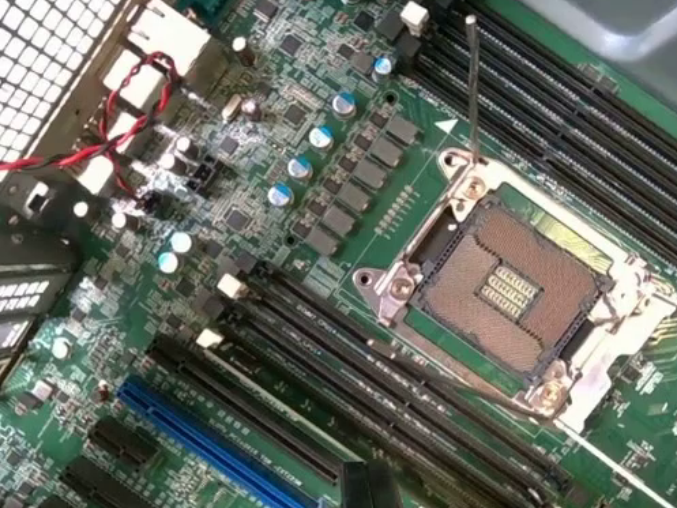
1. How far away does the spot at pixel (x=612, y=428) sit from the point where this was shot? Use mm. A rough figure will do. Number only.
207
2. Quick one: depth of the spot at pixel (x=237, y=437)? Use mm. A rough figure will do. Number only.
210
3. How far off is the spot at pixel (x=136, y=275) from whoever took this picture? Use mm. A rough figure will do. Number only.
210
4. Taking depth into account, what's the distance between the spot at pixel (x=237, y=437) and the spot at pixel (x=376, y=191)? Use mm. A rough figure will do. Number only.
112
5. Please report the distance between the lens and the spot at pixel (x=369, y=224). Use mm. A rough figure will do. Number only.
208
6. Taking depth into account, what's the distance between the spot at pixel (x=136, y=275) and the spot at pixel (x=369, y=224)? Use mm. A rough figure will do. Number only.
94
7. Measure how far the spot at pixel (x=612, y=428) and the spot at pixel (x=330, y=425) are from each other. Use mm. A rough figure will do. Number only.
110
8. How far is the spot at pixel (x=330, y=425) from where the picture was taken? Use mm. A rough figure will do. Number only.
200
